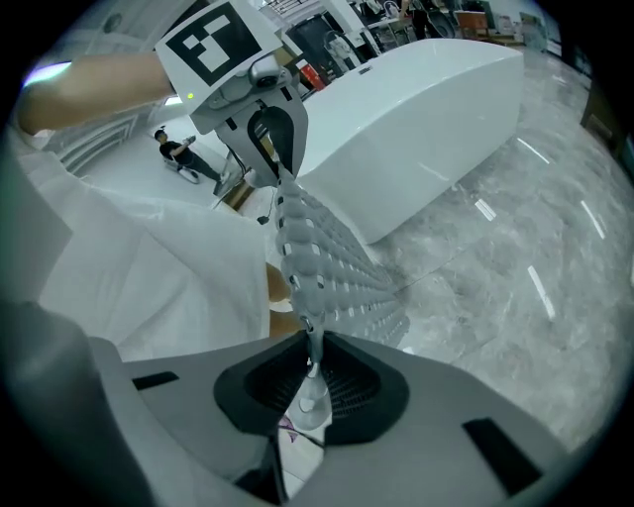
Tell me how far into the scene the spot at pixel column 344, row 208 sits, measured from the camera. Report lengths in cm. Approximately 53.4 centimetres.
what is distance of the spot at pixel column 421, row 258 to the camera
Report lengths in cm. Roughly 63.8 centimetres.
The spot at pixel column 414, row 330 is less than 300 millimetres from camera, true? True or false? False.
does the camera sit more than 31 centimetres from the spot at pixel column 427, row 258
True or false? True.
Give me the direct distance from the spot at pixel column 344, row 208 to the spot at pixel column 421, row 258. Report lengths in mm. Just about 460 millimetres.
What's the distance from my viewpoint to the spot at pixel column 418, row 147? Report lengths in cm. About 39.4 centimetres from the camera.
